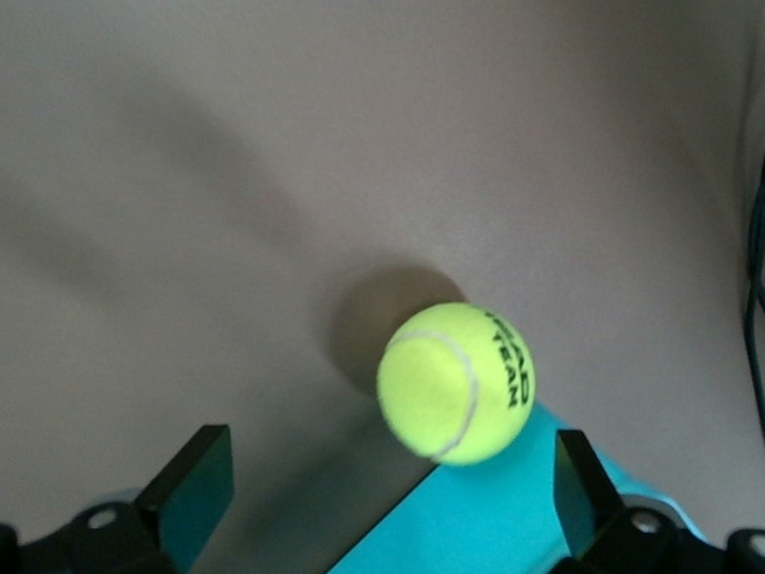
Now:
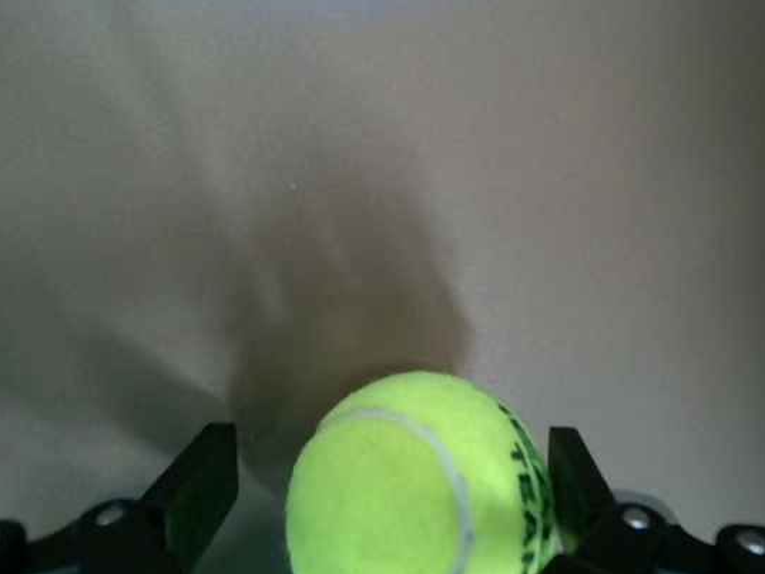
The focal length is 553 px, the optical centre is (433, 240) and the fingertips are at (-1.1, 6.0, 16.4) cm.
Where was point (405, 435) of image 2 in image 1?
[432, 341]
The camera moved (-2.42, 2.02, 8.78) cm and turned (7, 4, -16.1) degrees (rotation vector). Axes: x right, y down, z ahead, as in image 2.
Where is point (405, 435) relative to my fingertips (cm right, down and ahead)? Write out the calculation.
Match in image 1: (432, 341)
Lens distortion: small
Corrected for the turn = (432, 341) rotated by (-7, -4, 16.1) degrees = (355, 403)
Parallax in x = 355 - 405 = -50 px
Pixels from centre = 355 - 433 = -78 px
Depth = (focal length · move right - pixels from centre · move ahead) / parallax = (553 · (-2.42) - (-78) · 8.78) / (-50) = (-1338.26 - (-684.84)) / (-50) = -653.42 / (-50) = 13.1 cm
Right of the camera = (x - centre x) · depth / focal length = (405 - 433) · 13.1 / 553 = -0.7 cm
Down from the camera = (y - centre y) · depth / focal length = (435 - 240) · 13.1 / 553 = 4.6 cm
From the fingertips = (right, down, depth) - fingertips = (-0.7, 4.6, 13.1) - (-1.1, 6.0, 16.4) = (0.4, -1.4, -3.3) cm
If I closed now, would that point be between the fingertips? maybe
